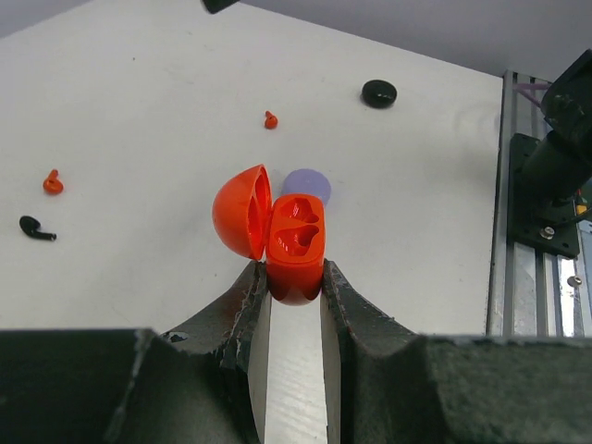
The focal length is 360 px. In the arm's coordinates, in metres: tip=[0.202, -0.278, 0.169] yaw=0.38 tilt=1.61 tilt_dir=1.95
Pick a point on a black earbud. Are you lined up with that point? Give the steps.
Black earbud: pixel (30, 224)
Spot straight below the gripper: (296, 269)
Gap right in the image ≈ -0.223 m
Gap up in the image ≈ 0.120 m
Image right, in the arm's axes = (cos(yaw), sin(yaw)) = (cos(0.38), sin(0.38)) = (0.929, 0.371)
Image up, in the arm's axes = (-sin(yaw), cos(yaw)) = (-0.371, 0.929)
Move = gap right * image right + gap up * image up = -0.223 * (0.929, 0.371) + 0.120 * (-0.371, 0.929) = (-0.252, 0.029) m
Target = tip + move = (0.202, -0.278) + (-0.252, 0.029) = (-0.050, -0.249) m
Distance to move = sqrt((-0.252)^2 + 0.029^2) = 0.254 m
Lined up (within 0.02 m)? 0.254 >= 0.02, so no
